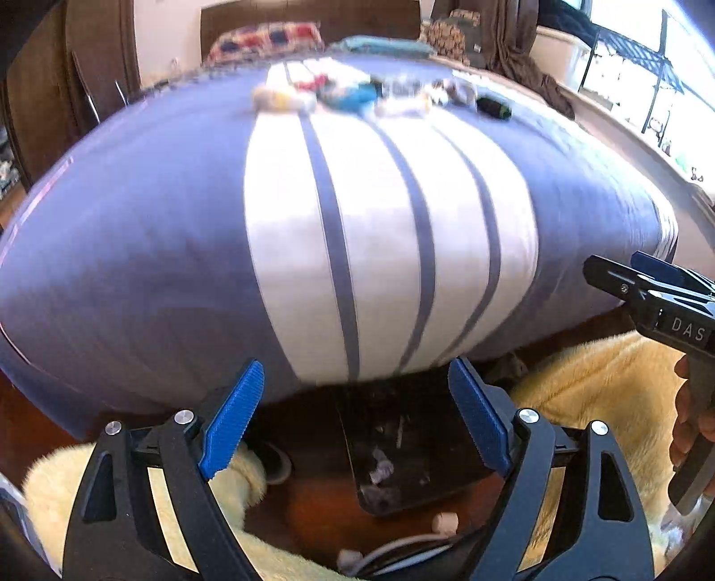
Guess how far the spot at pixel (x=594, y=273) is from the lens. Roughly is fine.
Its depth is about 13cm.
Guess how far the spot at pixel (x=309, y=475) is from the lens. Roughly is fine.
Its depth is about 44cm.
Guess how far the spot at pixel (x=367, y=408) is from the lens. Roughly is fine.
Its depth is about 51cm.
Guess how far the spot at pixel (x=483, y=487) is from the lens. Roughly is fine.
Its depth is about 41cm.
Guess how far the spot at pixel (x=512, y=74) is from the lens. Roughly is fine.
Its depth is about 93cm.
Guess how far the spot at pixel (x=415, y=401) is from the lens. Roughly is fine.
Its depth is about 52cm.
